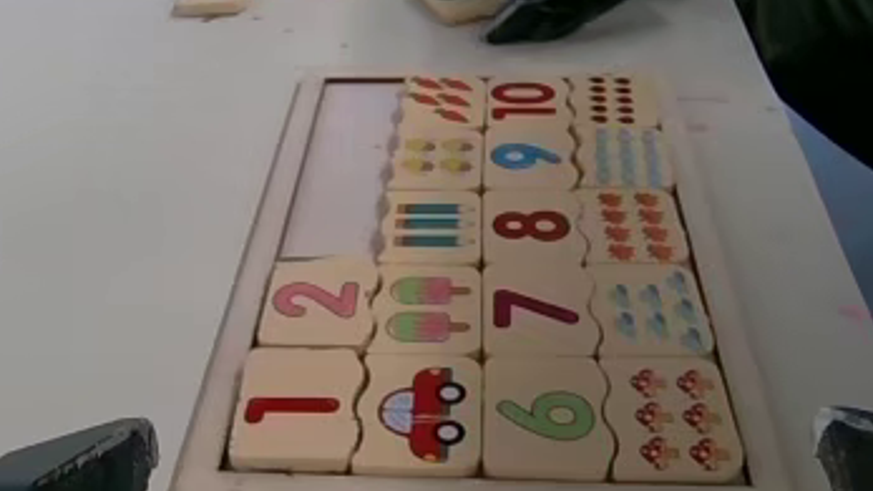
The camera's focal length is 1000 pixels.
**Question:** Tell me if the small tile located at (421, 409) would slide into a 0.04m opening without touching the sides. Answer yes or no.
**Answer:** Yes

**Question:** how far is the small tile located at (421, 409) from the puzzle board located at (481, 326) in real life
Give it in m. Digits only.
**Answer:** 0.033

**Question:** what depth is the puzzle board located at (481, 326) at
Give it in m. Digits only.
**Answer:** 0.246

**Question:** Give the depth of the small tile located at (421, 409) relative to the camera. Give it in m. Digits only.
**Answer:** 0.224

